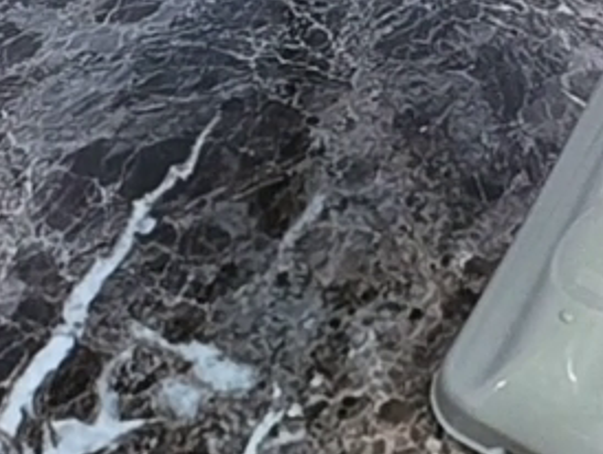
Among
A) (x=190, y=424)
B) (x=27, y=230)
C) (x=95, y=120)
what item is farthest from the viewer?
(x=95, y=120)

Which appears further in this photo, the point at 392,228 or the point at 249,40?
the point at 249,40

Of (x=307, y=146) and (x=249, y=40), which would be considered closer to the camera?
(x=307, y=146)

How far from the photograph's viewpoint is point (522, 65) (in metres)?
0.207

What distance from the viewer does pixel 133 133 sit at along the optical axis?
0.603 ft

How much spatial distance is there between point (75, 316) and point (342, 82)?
9.3cm

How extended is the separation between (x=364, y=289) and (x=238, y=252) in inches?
1.11

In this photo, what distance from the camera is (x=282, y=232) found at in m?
0.167

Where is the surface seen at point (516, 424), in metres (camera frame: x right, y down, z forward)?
(0.036, 0.033, 0.120)

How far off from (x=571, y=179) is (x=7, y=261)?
0.125 metres

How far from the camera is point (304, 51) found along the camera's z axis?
0.205 metres

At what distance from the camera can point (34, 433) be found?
0.136 metres

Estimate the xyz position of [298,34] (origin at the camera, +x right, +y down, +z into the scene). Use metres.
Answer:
(-0.001, -0.055, 0.210)

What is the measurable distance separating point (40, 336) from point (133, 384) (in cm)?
2.3

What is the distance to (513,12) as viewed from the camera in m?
0.223

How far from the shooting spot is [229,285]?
0.158 meters

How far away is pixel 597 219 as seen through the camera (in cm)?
14.5

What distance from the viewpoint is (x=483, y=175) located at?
180 mm

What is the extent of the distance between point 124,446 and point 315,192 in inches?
2.85

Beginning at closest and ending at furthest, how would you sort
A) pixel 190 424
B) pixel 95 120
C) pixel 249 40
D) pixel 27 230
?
1. pixel 190 424
2. pixel 27 230
3. pixel 95 120
4. pixel 249 40

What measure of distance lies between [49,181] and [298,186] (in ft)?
0.195

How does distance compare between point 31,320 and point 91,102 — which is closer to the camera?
point 31,320

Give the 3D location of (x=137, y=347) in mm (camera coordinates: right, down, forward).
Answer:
(-33, 24, 148)
